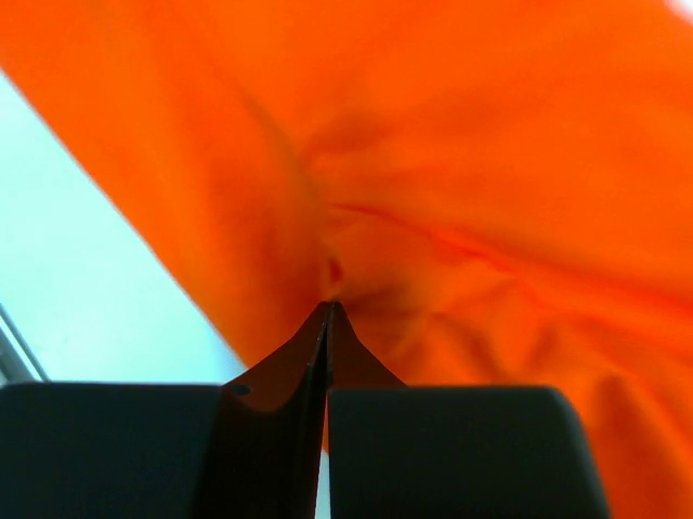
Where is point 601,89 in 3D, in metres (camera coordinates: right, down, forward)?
(0.080, -0.056, 0.132)

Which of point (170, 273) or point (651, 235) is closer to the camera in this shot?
point (651, 235)

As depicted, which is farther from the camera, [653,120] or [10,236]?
[10,236]

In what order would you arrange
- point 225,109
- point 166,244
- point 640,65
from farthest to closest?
point 166,244
point 225,109
point 640,65

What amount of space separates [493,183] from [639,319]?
0.07 m

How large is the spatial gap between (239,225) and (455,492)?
0.17 metres

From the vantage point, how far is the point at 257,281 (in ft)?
0.61

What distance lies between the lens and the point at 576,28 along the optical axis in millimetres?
129

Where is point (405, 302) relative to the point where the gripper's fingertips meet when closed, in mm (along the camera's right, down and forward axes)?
(28, -3, 9)

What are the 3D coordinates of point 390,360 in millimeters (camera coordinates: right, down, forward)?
(17, 37, 166)

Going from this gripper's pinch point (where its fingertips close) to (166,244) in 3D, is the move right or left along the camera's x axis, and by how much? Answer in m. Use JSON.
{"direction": "left", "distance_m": 0.076}

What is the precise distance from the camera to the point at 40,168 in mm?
194

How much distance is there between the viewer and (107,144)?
0.18 metres

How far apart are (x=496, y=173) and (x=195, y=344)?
0.15 meters

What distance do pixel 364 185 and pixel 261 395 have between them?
9.7cm

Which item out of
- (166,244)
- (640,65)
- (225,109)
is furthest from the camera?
(166,244)

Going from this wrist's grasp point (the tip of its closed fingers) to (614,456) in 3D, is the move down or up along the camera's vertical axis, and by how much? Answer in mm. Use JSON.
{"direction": "down", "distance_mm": 51}

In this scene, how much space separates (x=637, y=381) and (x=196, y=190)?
0.601 ft

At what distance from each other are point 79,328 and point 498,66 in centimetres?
22.5

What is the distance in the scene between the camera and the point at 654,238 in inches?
5.28

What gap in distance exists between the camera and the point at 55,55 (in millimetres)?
176

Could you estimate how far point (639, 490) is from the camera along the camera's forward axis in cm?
14.7

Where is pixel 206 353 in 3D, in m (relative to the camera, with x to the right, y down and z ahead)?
(-0.068, 0.042, 0.205)

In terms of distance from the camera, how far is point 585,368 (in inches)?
5.77

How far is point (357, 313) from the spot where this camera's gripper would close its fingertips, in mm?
20

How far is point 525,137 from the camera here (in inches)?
5.46

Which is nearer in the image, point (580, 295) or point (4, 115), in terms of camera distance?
point (580, 295)
